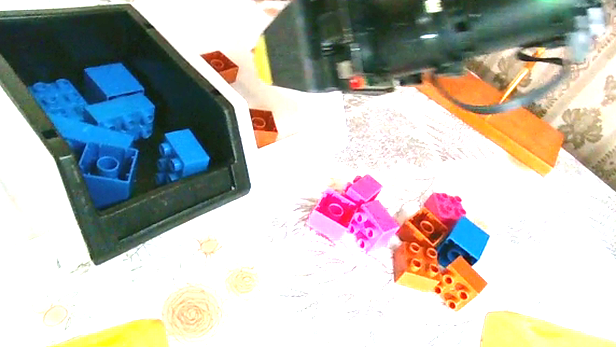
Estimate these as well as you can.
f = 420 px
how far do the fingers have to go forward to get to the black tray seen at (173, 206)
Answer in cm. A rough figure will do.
17
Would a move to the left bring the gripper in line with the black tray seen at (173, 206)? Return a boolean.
true
